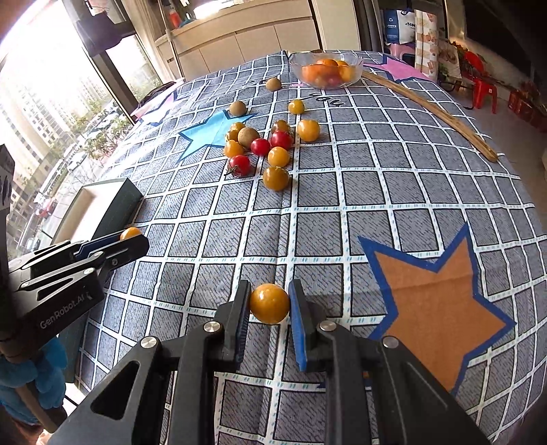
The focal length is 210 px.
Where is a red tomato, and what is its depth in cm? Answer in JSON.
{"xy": [280, 138], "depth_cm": 19.9}
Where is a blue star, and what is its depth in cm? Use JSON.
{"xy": [211, 130], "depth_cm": 28.3}
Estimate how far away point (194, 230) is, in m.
0.188
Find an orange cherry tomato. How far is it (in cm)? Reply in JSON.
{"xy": [130, 232], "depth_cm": 15.0}
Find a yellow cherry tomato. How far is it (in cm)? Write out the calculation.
Location: (270, 303)
Edges: (255, 317), (283, 289)
Size in pixels = sqrt((283 - 255)**2 + (317 - 289)**2) = 40 px
True size ~ 2.2 cm
Depth = focal length * true size / size in pixels = 210 * 2.2 / 40 = 11.6 cm
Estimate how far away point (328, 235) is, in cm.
15.1
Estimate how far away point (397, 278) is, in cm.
12.1
